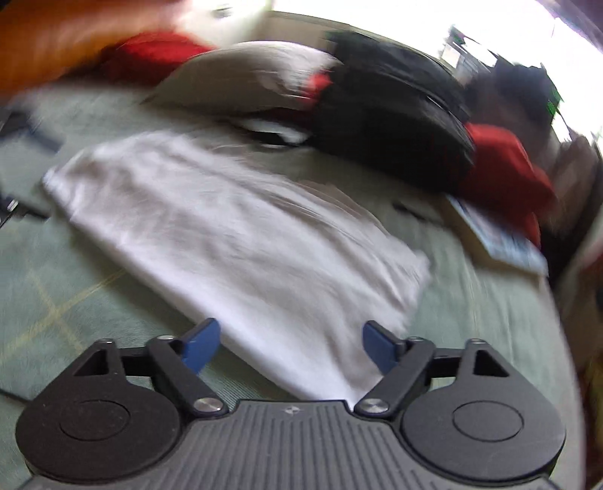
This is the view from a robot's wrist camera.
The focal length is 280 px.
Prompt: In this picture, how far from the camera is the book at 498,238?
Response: roughly 442 millimeters

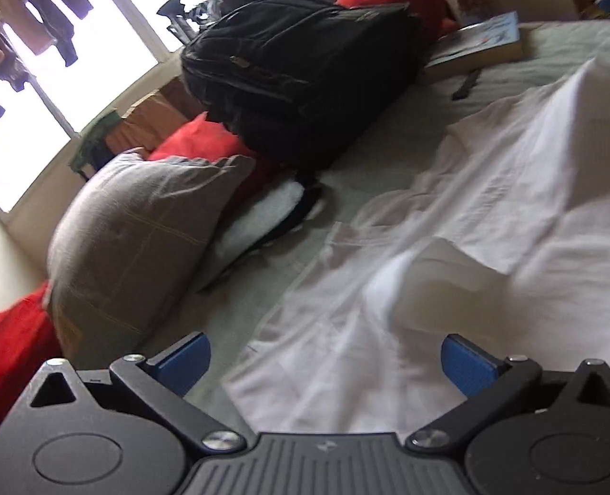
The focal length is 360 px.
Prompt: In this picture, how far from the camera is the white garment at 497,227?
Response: roughly 225 millimeters

